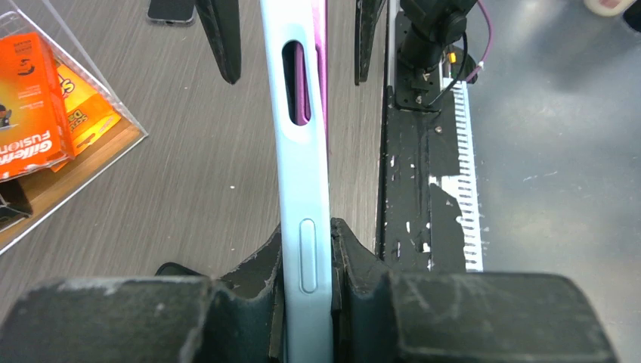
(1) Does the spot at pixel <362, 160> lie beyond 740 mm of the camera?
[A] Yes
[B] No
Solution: B
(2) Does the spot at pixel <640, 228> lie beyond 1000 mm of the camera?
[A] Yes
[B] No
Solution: B
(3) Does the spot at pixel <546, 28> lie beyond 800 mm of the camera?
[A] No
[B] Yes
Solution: A
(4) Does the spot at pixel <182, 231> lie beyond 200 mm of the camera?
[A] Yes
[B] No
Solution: A
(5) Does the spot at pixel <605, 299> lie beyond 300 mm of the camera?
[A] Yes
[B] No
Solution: A
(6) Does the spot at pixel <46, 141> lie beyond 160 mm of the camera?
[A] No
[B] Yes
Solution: B
